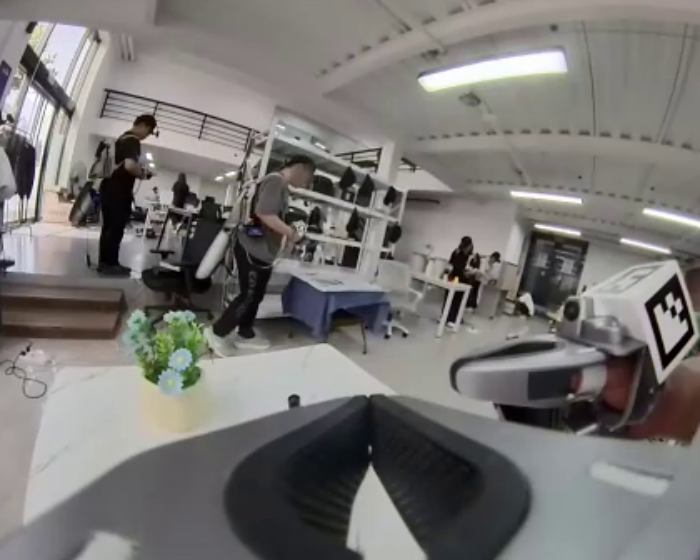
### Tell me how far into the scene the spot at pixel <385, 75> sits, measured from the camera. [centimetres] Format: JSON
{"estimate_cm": 225.3}

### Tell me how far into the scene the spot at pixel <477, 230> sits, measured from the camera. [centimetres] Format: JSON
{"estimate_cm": 482.3}

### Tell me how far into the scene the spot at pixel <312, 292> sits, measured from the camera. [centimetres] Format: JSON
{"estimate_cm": 197.4}

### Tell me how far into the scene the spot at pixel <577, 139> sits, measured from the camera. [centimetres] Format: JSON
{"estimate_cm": 206.0}

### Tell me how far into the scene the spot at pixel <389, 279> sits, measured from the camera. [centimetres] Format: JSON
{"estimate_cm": 308.2}

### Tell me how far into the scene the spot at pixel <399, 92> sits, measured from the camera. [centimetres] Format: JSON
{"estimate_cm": 251.2}

